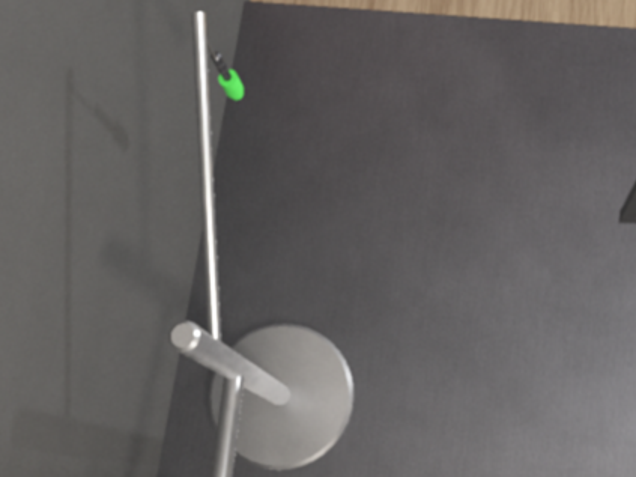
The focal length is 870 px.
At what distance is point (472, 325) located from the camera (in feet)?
2.409

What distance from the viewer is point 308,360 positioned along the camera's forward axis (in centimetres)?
73.5

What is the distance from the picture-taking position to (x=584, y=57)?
79.1cm

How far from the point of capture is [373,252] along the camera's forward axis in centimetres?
76.9

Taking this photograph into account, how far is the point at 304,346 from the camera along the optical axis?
2.424ft

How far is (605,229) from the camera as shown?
74.0 cm

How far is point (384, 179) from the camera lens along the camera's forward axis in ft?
2.583
